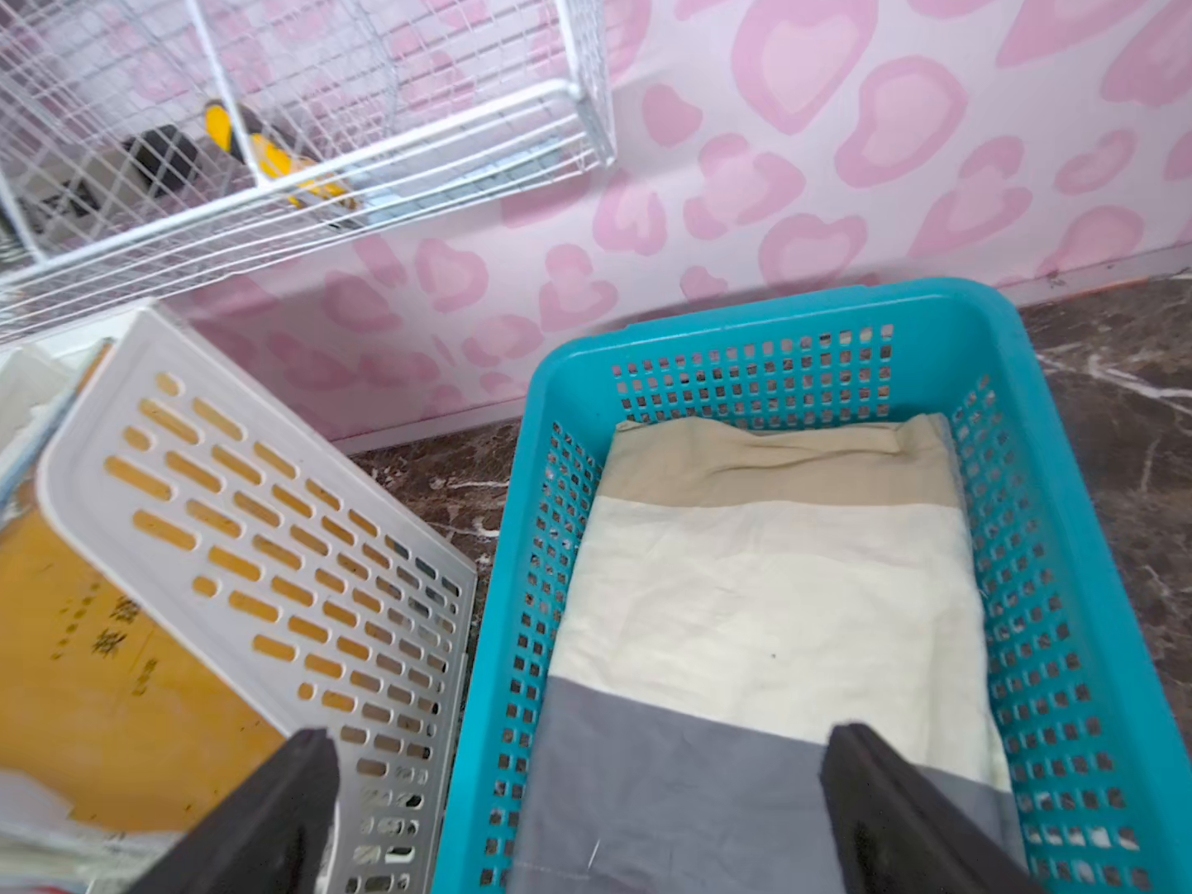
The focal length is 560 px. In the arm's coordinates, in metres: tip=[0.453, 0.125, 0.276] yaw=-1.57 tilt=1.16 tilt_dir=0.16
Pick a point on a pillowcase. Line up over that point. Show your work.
Pillowcase: pixel (755, 617)
Spot straight below the gripper: (735, 859)
Error right in the image ≈ 0.028 m
Error up in the image ≈ 0.096 m
Image right, in the arm's axes = (cos(yaw), sin(yaw)) = (cos(-1.57), sin(-1.57)) = (0.001, -1.000)
Image up, in the arm's axes = (-sin(yaw), cos(yaw)) = (1.000, 0.001)
Move = error right * image right + error up * image up = 0.028 * (0.001, -1.000) + 0.096 * (1.000, 0.001) = (0.096, -0.028) m
Goal = tip + move = (0.453, 0.125) + (0.096, -0.028) = (0.549, 0.097) m
Length of the move = sqrt(0.096^2 + (-0.028)^2) = 0.100 m
Already lined up (within 0.02 m)? 0.100 >= 0.02, so no
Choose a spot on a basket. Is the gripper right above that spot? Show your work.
Basket: pixel (774, 307)
Spot straight below the gripper: (735, 859)
Error right in the image ≈ 0.074 m
Error up in the image ≈ 0.243 m
Image right, in the arm's axes = (cos(yaw), sin(yaw)) = (cos(-1.57), sin(-1.57)) = (0.001, -1.000)
Image up, in the arm's axes = (-sin(yaw), cos(yaw)) = (1.000, 0.001)
Move = error right * image right + error up * image up = 0.074 * (0.001, -1.000) + 0.243 * (1.000, 0.001) = (0.243, -0.074) m
Goal = tip + move = (0.453, 0.125) + (0.243, -0.074) = (0.696, 0.051) m
Length of the move = sqrt(0.243^2 + (-0.074)^2) = 0.254 m
Lined up (within 0.02 m)? 0.254 >= 0.02, so no
